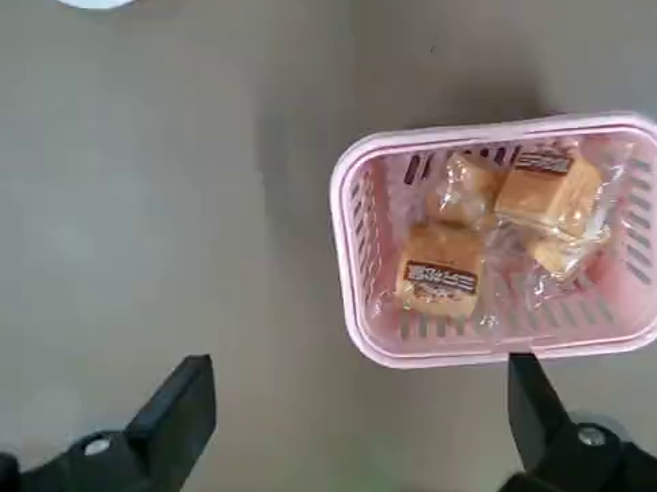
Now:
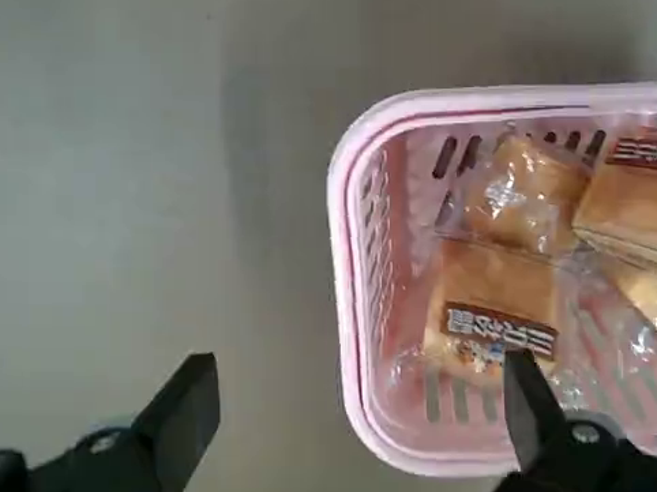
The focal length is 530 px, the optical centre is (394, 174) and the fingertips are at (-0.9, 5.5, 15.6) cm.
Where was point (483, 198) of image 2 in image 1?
[434, 196]
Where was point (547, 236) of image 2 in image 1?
[480, 218]
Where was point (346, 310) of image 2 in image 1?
[344, 270]
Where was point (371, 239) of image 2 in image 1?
[360, 225]
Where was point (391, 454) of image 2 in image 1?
[377, 355]
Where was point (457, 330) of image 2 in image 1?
[414, 277]
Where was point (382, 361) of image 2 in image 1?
[370, 301]
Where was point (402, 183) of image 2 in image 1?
[383, 187]
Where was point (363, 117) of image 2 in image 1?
[349, 150]
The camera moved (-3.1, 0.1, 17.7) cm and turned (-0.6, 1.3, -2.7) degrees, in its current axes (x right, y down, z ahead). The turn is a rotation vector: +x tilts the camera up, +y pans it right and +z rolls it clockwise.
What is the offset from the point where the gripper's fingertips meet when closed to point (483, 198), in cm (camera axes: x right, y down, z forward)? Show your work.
Same point in image 1: (434, 196)
Lens distortion: small
Corrected for the turn = (434, 196) rotated by (0.6, -1.3, 2.7) degrees = (421, 192)
Disparity in x = 421 - 483 = -62 px
Pixels from centre = 421 - 394 = 27 px
Depth = (focal length × move right - pixels from centre × move ahead) / disparity = (530 × (-3.1) - 27 × 17.7) / (-62) = (-1643 - 477.9) / (-62) = -2120.9 / (-62) = 34.2 cm
Right of the camera = (x - centre x) × depth / focal length = (483 - 394) × 34.2 / 530 = 5.7 cm
Down from the camera = (y - centre y) × depth / focal length = (198 - 174) × 34.2 / 530 = 1.5 cm
From the fingertips = (right, down, depth) - fingertips = (5.7, 1.5, 34.2) - (-0.9, 5.5, 15.6) = (6.6, -4.0, 18.6) cm
Between the fingers? no
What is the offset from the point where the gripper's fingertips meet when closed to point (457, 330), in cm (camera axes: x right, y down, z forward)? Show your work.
Same point in image 1: (414, 277)
Lens distortion: small
Corrected for the turn = (414, 277) rotated by (0.6, -1.3, 2.7) degrees = (397, 272)
Disparity in x = 397 - 457 = -60 px
Pixels from centre = 397 - 394 = 3 px
Depth = (focal length × move right - pixels from centre × move ahead) / disparity = (530 × (-3.1) - 3 × 17.7) / (-60) = (-1643 - 53.1) / (-60) = -1696.1 / (-60) = 28.3 cm
Right of the camera = (x - centre x) × depth / focal length = (457 - 394) × 28.3 / 530 = 3.4 cm
Down from the camera = (y - centre y) × depth / focal length = (330 - 174) × 28.3 / 530 = 8.3 cm
From the fingertips = (right, down, depth) - fingertips = (3.4, 8.3, 28.3) - (-0.9, 5.5, 15.6) = (4.3, 2.8, 12.7) cm
Between the fingers? no
